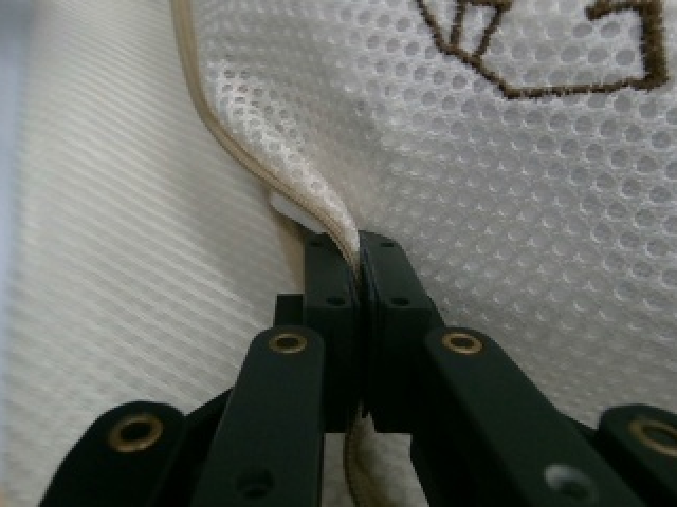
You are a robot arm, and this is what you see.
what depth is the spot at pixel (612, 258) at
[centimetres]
Close to 8.1 cm.
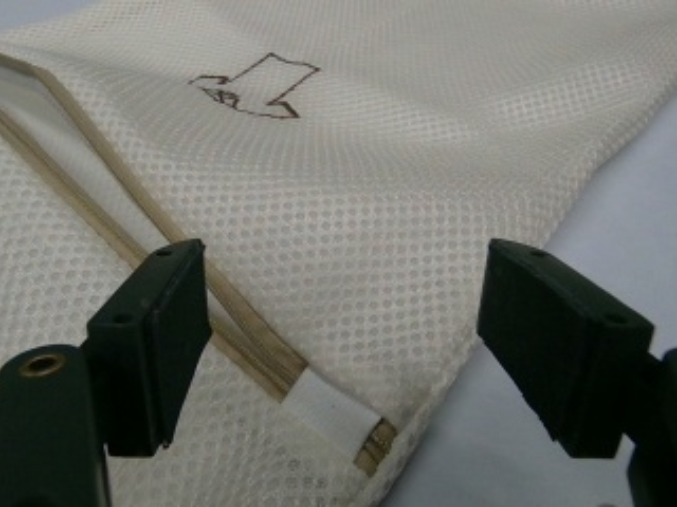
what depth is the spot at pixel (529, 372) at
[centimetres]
Close to 8.4 cm.
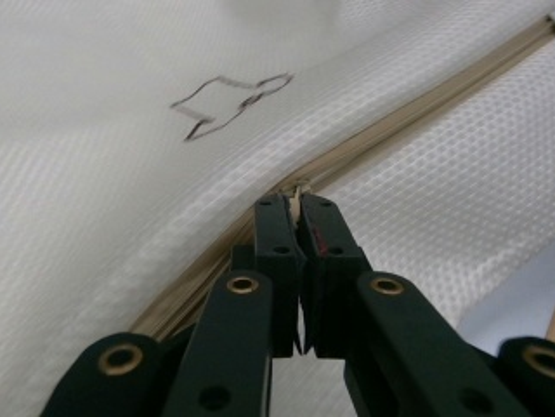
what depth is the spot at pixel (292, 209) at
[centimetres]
Close to 10.2 cm.
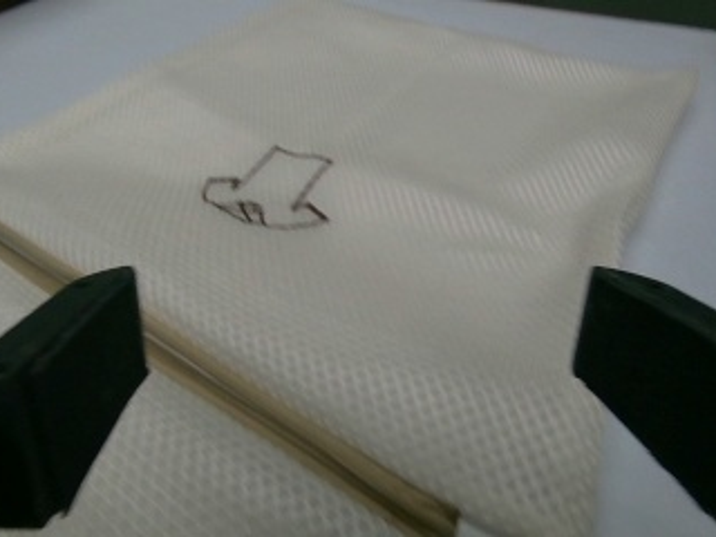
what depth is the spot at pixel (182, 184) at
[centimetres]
Close to 22.3 cm.
